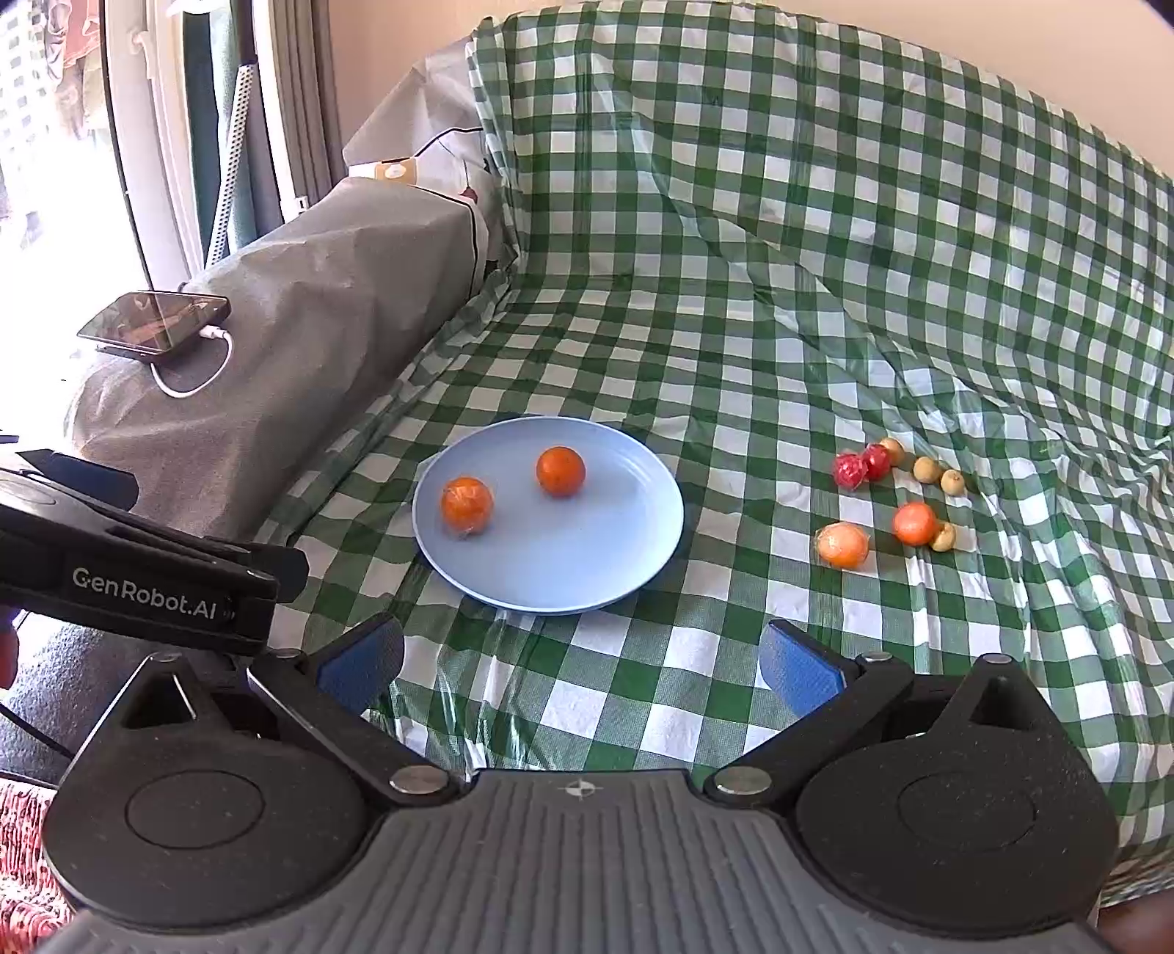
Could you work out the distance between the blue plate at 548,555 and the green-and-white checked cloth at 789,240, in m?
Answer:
I'd say 0.517 meters.
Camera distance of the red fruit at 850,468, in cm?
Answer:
It's 44.1 centimeters away.
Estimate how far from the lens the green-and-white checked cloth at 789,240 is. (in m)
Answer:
It's 0.613 meters away.
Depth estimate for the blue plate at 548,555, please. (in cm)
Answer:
I'd say 38.5 centimeters.
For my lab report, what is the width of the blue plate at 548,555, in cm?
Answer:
Best guess: 19.4 centimeters.
